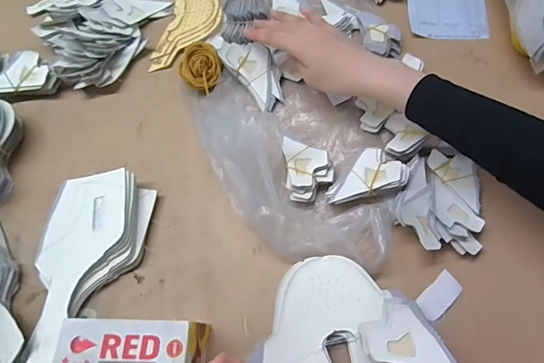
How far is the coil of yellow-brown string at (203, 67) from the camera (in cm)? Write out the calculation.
Edges: (210, 44), (192, 88)
Actual size ~ 5.8 cm
Size in the image = sqrt((210 - 192)**2 + (88 - 44)**2) = 48 px
Focal length ~ 400 px
Depth = focal length * actual size / size in the image = 400 * 5.8 / 48 = 48.3 cm
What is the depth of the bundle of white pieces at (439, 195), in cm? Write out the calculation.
Edges: (435, 148), (435, 251)
Actual size ~ 10.7 cm
Size in the image = 251 - 148 = 103 px
Depth = focal length * actual size / size in the image = 400 * 10.7 / 103 = 41.6 cm
